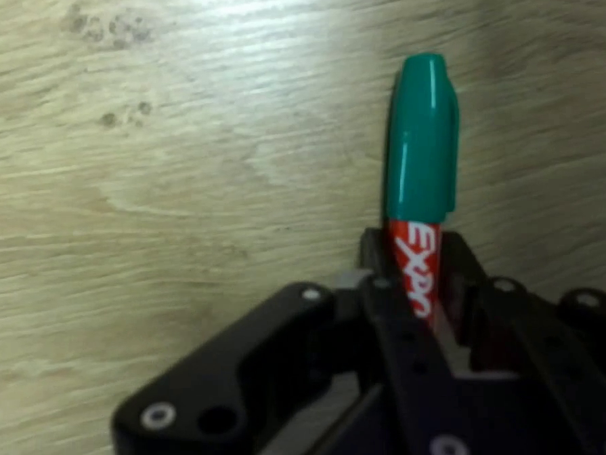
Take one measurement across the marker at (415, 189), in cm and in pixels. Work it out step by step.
Actual size ≈ 2.2 cm
Edge pixels: (385, 188), (455, 191)
Size in pixels = √((455 − 385)² + (191 − 188)²) = 70 px
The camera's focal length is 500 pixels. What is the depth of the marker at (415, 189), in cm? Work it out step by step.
Depth = focal length × actual size / size in pixels = 500 × 2.2 / 70 = 15.7 cm
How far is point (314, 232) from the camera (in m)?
0.175
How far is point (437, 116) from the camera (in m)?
0.152
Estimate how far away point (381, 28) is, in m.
0.167
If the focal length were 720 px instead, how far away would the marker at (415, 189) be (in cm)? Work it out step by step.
Depth = focal length × actual size / size in pixels = 720 × 2.2 / 70 = 22.6 cm
